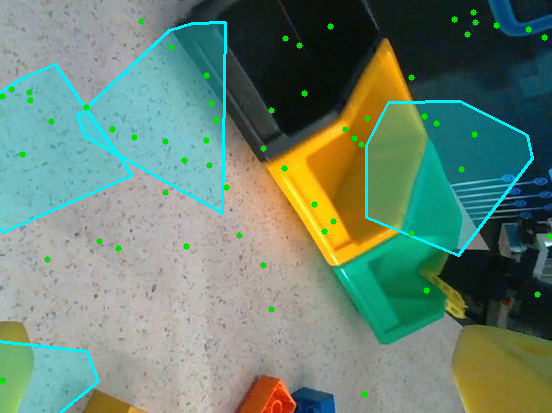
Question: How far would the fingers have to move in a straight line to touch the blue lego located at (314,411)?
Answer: 30.0 centimetres, roughly.

